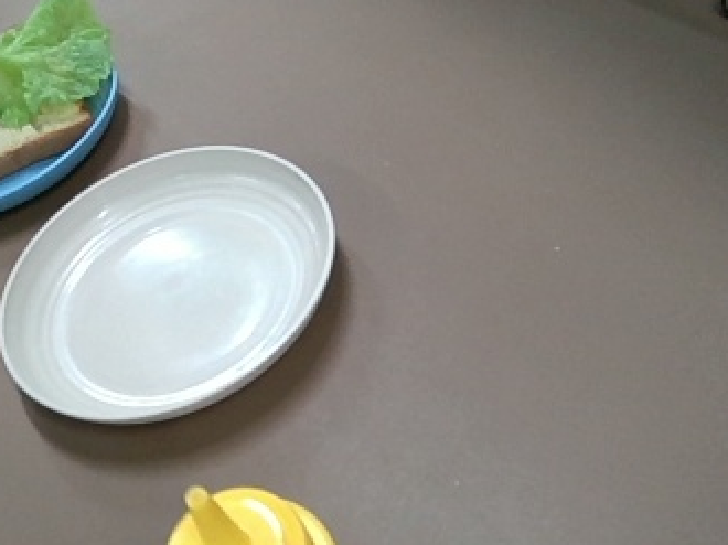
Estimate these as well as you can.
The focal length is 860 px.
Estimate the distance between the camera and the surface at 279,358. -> About 442 millimetres
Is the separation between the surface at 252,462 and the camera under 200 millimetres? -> No
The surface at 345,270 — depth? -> About 474 millimetres
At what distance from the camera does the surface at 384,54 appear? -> About 601 millimetres
